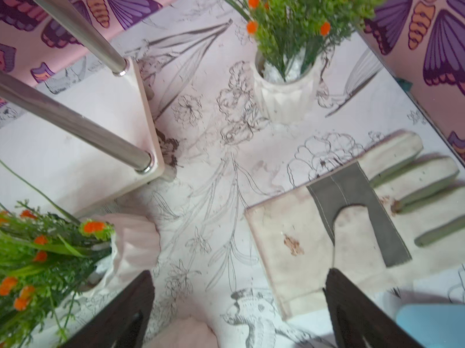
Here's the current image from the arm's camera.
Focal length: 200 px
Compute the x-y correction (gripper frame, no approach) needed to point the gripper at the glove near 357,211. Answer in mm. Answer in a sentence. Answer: The gripper should go 143 mm to the right and 60 mm down.
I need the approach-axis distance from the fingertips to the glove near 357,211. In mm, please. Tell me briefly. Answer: It's 132 mm.
